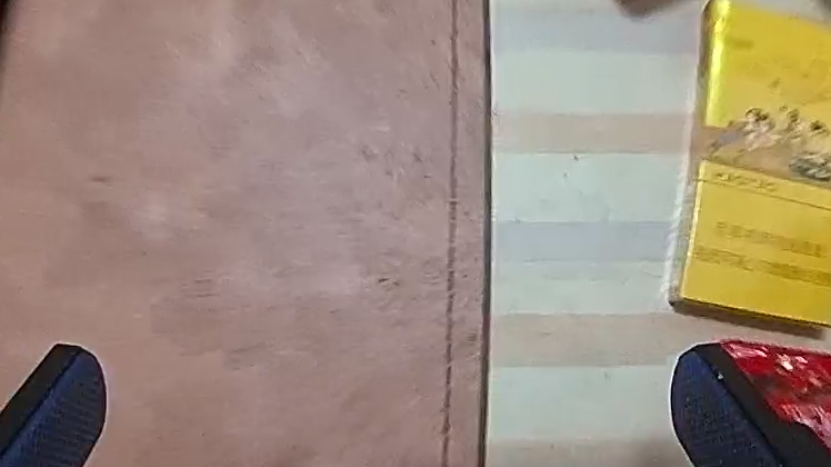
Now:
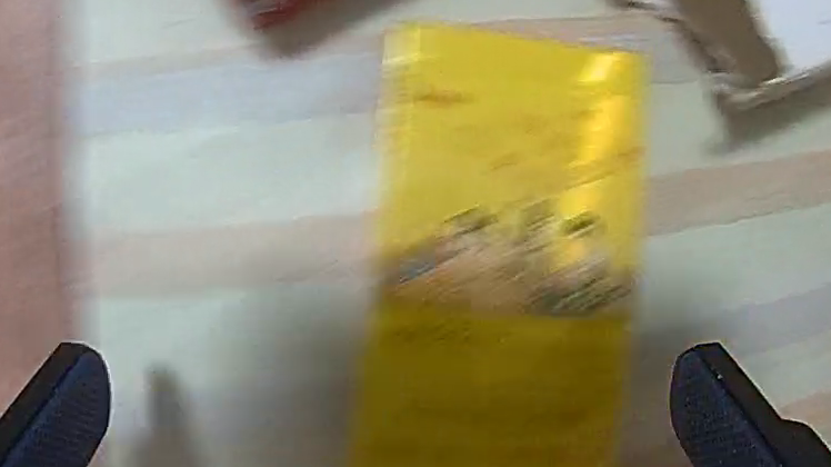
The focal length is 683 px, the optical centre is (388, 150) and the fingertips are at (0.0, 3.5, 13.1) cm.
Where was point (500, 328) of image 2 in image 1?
[773, 183]
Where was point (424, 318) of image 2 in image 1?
[728, 171]
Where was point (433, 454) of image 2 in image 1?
[731, 261]
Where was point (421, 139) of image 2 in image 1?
[726, 65]
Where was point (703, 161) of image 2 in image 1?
out of view
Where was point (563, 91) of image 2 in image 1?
[805, 46]
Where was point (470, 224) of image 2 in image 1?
[755, 117]
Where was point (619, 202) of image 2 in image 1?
out of view
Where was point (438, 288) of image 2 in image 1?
[737, 153]
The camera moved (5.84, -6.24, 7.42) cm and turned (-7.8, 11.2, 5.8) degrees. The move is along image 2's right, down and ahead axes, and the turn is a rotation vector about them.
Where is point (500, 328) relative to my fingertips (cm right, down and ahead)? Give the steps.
In image 1: (773, 183)
Lens distortion: large, but it mostly cancels out here
With the camera's turn undone = (773, 183) rotated by (7.8, -11.2, -5.8) degrees = (611, 61)
Disparity in y = 61 − 328 = -267 px
Pixels from centre = 61 − 150 = -89 px
Depth = (focal length × move down − pixels from centre × move ahead) / disparity = (683 × (-6.24) − (-89) × 7.42) / (-267) = (-4261.92 − (-660.38)) / (-267) = -3601.54 / (-267) = 13.5 cm
Right of the camera = (x − centre x) × depth / focal length = (500 − 388) × 13.5 / 683 = 2.2 cm
Down from the camera = (y − centre y) × depth / focal length = (328 − 150) × 13.5 / 683 = 3.5 cm
Offset = (right, down, depth) − fingertips = (2.2, 3.5, 13.5) − (0.0, 3.5, 13.1) = (2.2, 0.0, 0.4) cm
Between the fingers? maybe
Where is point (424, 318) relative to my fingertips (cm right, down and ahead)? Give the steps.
In image 1: (728, 171)
Lens distortion: large, but it mostly cancels out here
With the camera's turn undone = (728, 171) rotated by (7.8, -11.2, -5.8) degrees = (572, 54)
Disparity in y = 54 − 318 = -264 px
Pixels from centre = 54 − 150 = -96 px
Depth = (focal length × move down − pixels from centre × move ahead) / disparity = (683 × (-6.24) − (-96) × 7.42) / (-264) = (-4261.92 − (-712.32)) / (-264) = -3549.6 / (-264) = 13.4 cm
Right of the camera = (x − centre x) × depth / focal length = (424 − 388) × 13.4 / 683 = 0.7 cm
Down from the camera = (y − centre y) × depth / focal length = (318 − 150) × 13.4 / 683 = 3.3 cm
Offset = (right, down, depth) − fingertips = (0.7, 3.3, 13.4) − (0.0, 3.5, 13.1) = (0.7, -0.2, 0.3) cm
Between the fingers? yes
